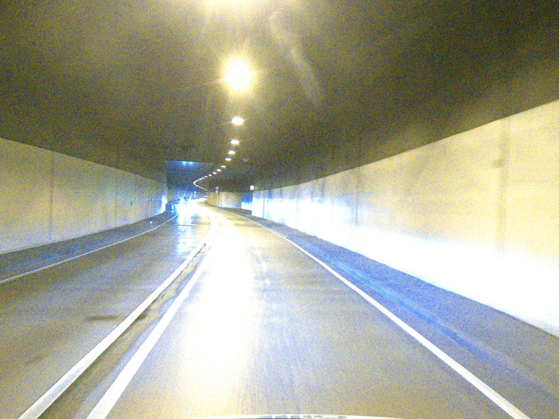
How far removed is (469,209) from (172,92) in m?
11.7

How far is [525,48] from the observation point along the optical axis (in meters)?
7.55

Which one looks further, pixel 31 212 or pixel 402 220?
pixel 31 212

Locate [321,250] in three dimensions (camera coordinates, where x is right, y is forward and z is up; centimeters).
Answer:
(138, 1866, -130)

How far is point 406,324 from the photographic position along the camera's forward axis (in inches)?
287

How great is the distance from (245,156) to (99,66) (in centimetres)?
3012

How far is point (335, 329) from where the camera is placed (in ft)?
23.4

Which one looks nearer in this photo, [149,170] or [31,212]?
[31,212]

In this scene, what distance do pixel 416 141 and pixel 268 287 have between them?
461 cm

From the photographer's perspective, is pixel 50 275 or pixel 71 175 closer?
pixel 50 275

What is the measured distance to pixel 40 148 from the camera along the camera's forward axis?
16152 mm

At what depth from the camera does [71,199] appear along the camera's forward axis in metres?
19.3

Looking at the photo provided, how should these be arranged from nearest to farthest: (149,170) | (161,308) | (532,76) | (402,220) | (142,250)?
(532,76), (161,308), (402,220), (142,250), (149,170)

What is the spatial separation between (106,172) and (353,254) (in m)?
13.3

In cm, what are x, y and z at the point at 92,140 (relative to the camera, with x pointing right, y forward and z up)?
(-726, 2174, 253)

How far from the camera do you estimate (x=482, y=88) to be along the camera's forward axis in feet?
29.1

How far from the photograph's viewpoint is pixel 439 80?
35.9ft

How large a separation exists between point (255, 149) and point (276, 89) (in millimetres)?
20646

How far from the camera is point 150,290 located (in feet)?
33.2

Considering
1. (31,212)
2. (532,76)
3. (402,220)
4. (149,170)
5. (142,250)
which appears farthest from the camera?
(149,170)

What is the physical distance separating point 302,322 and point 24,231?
10.5m

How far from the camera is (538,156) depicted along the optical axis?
7182mm

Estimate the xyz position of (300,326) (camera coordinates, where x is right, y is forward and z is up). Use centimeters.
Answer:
(27, 722, -143)
